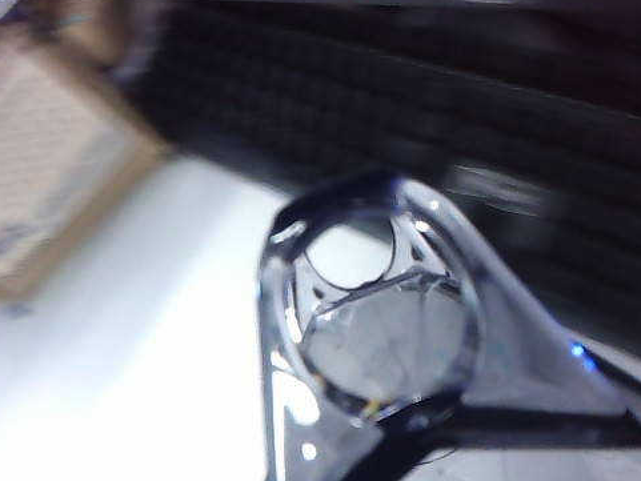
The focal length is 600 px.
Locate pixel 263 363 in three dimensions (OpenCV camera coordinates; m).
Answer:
(-0.038, 0.082, 0.401)

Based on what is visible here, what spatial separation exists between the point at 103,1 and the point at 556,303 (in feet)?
1.444

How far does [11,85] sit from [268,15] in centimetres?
18.8

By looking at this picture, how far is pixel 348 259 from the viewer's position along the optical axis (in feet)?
1.317

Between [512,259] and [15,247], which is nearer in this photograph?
[512,259]

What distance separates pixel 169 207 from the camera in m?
0.488

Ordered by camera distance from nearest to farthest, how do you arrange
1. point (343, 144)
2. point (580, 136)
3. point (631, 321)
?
point (631, 321) → point (580, 136) → point (343, 144)

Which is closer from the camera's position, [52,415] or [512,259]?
[512,259]

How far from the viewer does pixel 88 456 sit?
0.435 meters

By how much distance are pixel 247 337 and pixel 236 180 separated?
0.414ft

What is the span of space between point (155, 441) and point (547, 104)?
1.082ft

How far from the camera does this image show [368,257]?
395 mm

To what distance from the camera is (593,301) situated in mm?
296

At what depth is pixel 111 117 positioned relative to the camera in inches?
18.10

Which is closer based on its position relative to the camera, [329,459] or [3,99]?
[329,459]

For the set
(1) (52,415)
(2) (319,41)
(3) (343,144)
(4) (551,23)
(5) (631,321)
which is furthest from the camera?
(1) (52,415)

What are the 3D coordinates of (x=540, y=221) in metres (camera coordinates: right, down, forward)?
(0.115, -0.010, 0.322)

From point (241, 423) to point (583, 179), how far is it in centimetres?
25.3

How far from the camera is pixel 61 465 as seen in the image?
0.442 meters

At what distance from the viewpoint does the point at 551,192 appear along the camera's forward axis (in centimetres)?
32.2

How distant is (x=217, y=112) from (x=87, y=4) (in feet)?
0.551

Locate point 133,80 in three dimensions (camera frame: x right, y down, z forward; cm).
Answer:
(-15.4, -13.2, 50.6)

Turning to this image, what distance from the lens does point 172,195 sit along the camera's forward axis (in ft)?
1.610
